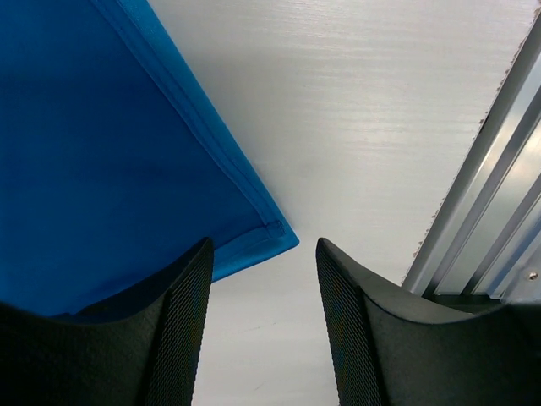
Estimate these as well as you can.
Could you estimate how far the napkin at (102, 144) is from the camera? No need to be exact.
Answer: It's 149 millimetres away.
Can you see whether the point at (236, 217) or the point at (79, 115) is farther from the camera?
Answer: The point at (236, 217), by depth.
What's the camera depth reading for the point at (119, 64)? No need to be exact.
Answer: Close to 130 millimetres.
